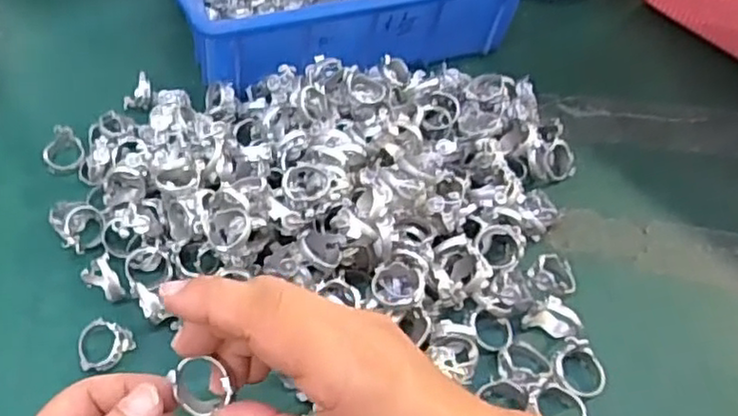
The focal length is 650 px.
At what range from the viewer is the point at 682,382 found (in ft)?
1.21

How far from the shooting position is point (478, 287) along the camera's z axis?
35.9 centimetres

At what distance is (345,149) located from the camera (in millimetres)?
366

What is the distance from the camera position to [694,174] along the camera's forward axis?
0.47 metres

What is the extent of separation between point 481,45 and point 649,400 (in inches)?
10.22

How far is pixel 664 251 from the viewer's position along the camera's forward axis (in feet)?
1.37

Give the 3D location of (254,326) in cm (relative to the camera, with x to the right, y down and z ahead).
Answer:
(-3.8, 3.9, 21.0)

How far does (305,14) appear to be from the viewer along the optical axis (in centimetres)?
40.7

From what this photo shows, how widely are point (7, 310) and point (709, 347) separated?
0.38 metres

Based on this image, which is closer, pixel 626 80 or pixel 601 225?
pixel 601 225

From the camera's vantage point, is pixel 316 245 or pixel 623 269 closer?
pixel 316 245

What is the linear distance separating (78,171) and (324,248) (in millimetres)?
169

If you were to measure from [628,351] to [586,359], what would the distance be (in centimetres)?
2.4

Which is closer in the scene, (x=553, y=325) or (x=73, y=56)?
(x=553, y=325)

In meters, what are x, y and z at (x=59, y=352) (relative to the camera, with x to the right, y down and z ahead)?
(-0.161, 0.076, 0.315)

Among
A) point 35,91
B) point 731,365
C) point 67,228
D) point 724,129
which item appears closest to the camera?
point 67,228

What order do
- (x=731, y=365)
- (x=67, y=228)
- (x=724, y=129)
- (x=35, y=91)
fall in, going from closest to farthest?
(x=67, y=228)
(x=731, y=365)
(x=35, y=91)
(x=724, y=129)

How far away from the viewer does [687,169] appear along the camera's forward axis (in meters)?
0.47

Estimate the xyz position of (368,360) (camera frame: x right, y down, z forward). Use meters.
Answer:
(-0.002, 0.049, 0.215)

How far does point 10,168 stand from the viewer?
38.1cm

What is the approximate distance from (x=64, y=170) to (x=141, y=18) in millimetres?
158

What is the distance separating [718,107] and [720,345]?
19.1cm

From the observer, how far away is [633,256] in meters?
0.41
